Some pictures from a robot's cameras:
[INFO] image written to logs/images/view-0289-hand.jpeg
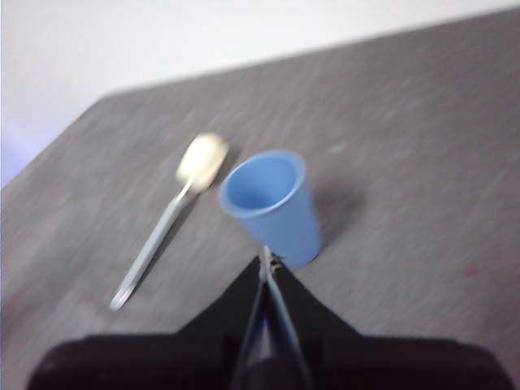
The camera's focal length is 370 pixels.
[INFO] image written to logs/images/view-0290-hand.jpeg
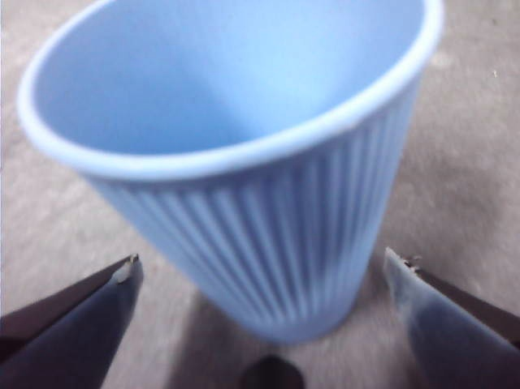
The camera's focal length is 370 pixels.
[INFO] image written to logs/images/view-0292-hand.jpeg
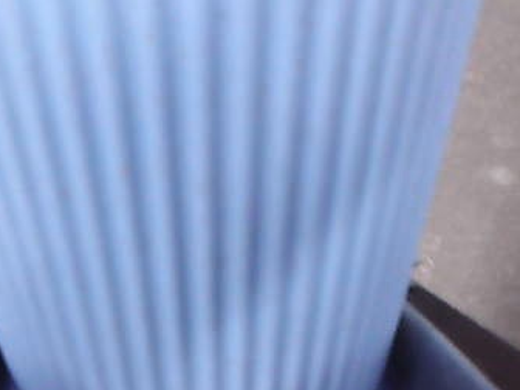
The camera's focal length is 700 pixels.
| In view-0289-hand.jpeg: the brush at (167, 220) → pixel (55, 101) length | 86 cm |
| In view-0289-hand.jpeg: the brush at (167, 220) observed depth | 51 cm |
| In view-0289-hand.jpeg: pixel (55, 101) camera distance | 112 cm |
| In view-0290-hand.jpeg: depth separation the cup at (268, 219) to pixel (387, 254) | 8 cm |
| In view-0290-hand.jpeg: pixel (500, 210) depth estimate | 16 cm |
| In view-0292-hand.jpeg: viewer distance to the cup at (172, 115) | 6 cm |
